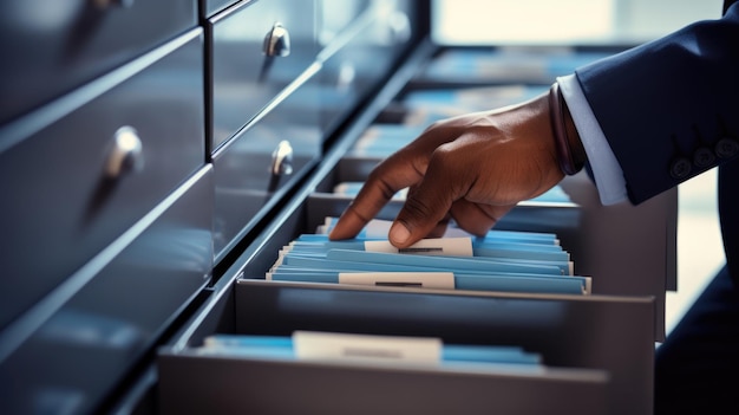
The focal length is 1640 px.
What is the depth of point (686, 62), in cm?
115.3
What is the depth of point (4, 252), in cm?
82.6
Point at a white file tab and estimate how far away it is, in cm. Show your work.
Pixel: (367, 348)
Opposite edges: (293, 344), (440, 351)
Apparent size = √((440 − 293)² + (351 − 344)²) = 147 px
Actual size ≈ 8.3 cm
Depth = focal length × actual size / apparent size = 1640 × 8.3 / 147 = 92.6 cm
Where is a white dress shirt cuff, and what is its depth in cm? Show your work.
Pixel: (594, 143)
Opposite edges: (566, 76), (617, 202)
Apparent size = √((617 − 566)² + (202 − 76)²) = 136 px
Actual size ≈ 9.8 cm
Depth = focal length × actual size / apparent size = 1640 × 9.8 / 136 = 118.2 cm
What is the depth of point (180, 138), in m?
1.015
